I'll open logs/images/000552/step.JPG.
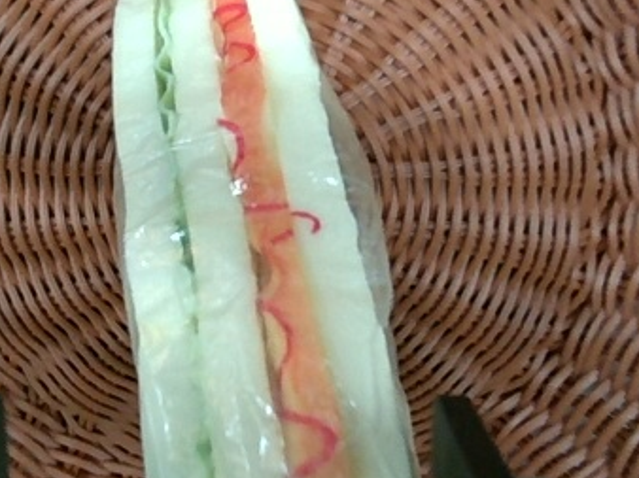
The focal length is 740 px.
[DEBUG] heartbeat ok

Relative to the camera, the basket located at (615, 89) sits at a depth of 22 cm.
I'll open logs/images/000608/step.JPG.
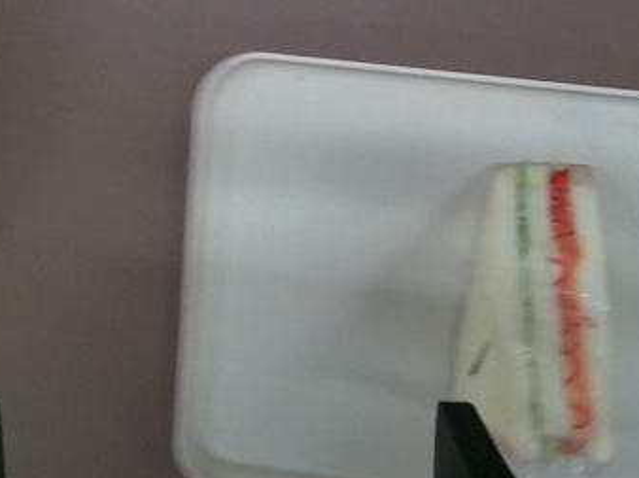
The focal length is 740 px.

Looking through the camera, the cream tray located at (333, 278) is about 41 cm away.
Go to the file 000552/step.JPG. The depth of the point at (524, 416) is 25 cm.
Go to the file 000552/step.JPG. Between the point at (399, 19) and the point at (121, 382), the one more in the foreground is the point at (399, 19).
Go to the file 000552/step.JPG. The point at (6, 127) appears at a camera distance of 22 cm.
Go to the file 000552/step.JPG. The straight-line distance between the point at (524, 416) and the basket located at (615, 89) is 11 cm.
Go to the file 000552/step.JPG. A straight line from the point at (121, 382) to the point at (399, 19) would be 15 cm long.
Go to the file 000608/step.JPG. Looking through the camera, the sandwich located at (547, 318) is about 33 cm away.
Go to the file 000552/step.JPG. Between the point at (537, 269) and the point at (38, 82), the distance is 17 cm.
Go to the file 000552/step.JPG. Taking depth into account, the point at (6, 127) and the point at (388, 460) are 16 cm apart.
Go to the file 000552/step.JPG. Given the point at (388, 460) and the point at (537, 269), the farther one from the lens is the point at (537, 269).
